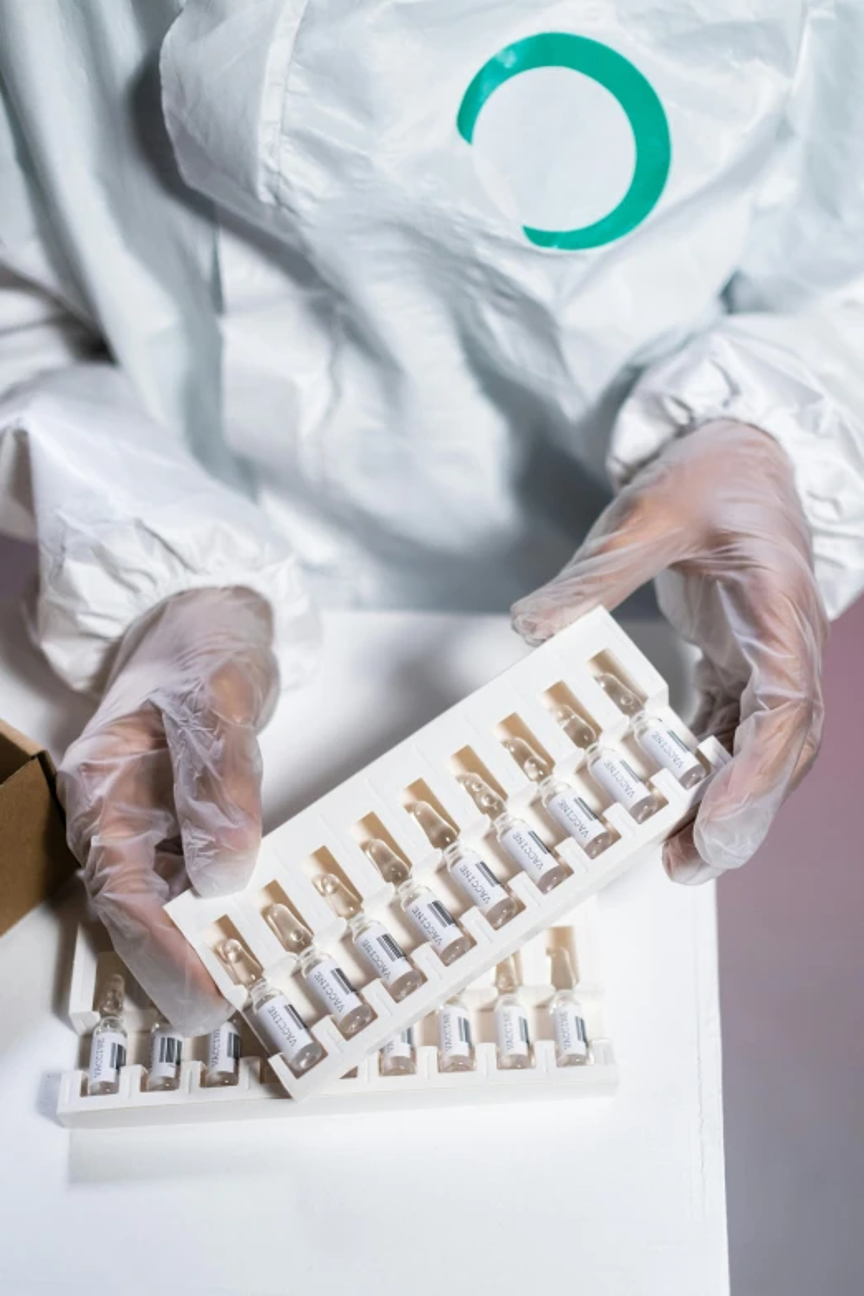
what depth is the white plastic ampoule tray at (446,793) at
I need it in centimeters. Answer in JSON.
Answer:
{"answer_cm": 60.9}
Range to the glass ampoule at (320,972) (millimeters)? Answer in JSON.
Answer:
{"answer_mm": 595}
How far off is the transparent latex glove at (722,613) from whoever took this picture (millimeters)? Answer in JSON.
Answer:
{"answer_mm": 680}
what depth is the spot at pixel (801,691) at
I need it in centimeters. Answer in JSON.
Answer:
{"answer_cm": 64.4}
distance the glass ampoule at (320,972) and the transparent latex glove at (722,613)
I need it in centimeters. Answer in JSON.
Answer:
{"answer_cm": 20.9}
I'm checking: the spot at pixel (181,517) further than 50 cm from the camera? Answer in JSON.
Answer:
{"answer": true}
